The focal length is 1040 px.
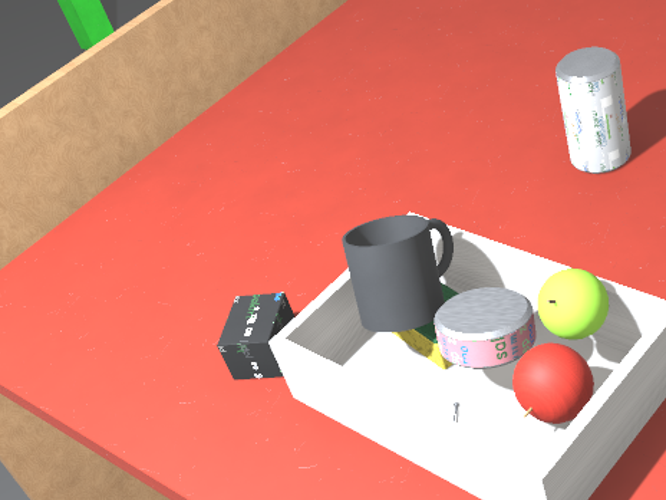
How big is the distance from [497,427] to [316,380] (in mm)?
163

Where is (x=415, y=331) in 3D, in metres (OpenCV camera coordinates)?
(0.076, 0.074, 0.951)

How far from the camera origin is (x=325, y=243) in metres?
1.152

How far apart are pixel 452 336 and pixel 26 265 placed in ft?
2.087

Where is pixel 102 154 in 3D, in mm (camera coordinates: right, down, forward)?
(-293, -122, 1359)

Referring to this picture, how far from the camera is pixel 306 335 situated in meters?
0.955

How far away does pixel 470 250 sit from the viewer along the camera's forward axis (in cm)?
97.3

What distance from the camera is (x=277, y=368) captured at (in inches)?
39.39

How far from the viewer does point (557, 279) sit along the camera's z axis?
84.8 cm

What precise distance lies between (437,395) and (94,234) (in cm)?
55.3

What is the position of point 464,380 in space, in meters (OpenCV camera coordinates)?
(0.118, 0.117, 0.933)

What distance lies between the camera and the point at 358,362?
98.9cm

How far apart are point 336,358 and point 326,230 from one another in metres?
0.216

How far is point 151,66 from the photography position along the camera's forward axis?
4.522 ft

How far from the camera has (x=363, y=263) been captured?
0.895 metres

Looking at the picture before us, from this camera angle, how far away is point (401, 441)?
0.872 meters
